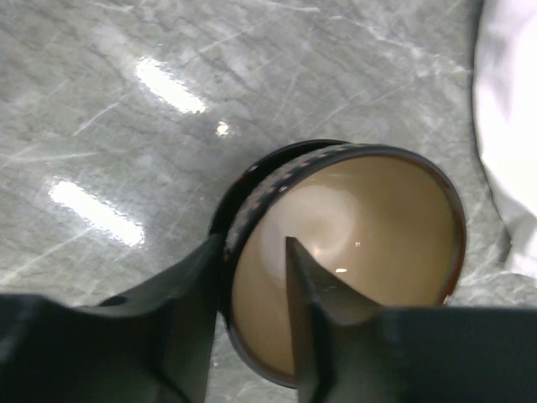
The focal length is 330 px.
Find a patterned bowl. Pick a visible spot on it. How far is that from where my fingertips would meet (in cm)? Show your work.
Where the fingertips would meet: pixel (254, 242), depth ~ 14.9 cm
Patterned bowl: pixel (375, 211), depth ~ 17.5 cm
Forward = object depth - fingertip depth = 17.5 - 14.9 = 2.6 cm
Right of the fingertips ~ 6.3 cm
Down from the fingertips ~ -1.3 cm
Total distance = sqrt(forward**2 + right**2 + down**2) = sqrt(2.6**2 + 6.3**2 + (-1.3)**2) = 6.9 cm
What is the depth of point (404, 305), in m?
0.17
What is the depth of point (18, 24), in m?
0.17
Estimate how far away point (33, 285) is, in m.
0.19
